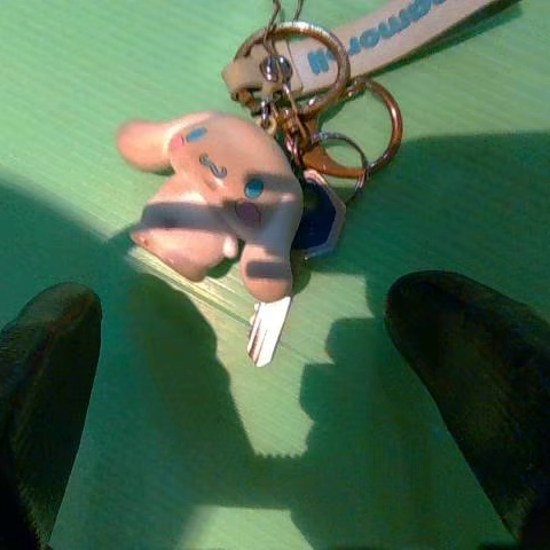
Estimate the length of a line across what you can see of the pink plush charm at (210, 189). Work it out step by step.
Real span: about 3.5 cm
Edges: (210, 112), (210, 270)
Apparent span = 270 - 112 = 158 px
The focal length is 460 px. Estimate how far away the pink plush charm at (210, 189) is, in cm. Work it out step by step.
Depth = focal length * real span / apparent span = 460 * 3.5 / 158 = 10.2 cm
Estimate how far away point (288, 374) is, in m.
0.113
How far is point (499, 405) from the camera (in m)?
0.068
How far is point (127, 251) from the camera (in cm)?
12.0
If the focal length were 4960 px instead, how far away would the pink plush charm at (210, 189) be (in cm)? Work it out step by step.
Depth = focal length * real span / apparent span = 4960 * 3.5 / 158 = 109.9 cm
